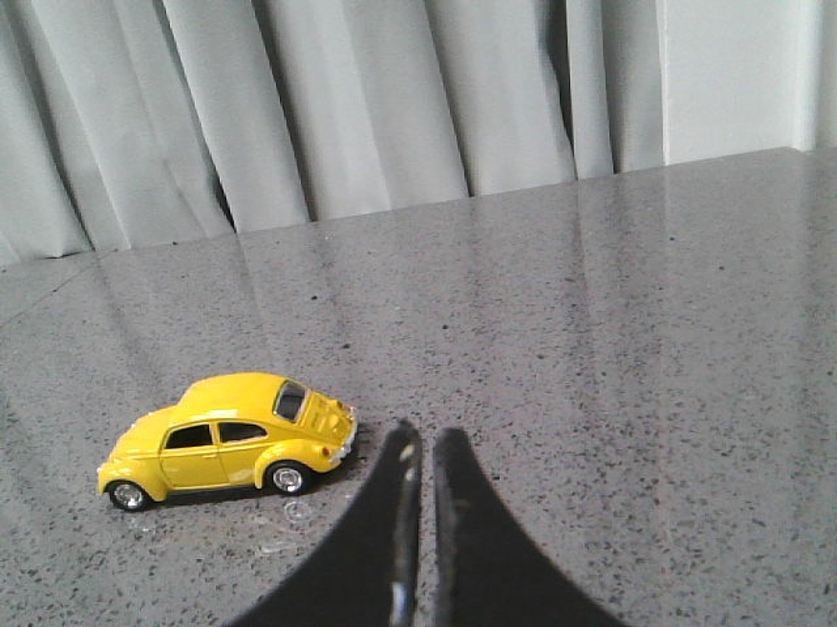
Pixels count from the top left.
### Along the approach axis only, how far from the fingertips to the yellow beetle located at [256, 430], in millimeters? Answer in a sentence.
Counting only the direction the gripper points, the yellow beetle located at [256, 430] is ahead of the jaw tips by 125 millimeters.

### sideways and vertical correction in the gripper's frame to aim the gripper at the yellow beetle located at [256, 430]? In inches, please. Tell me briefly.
Go 2.6 inches to the left and 2.7 inches down.

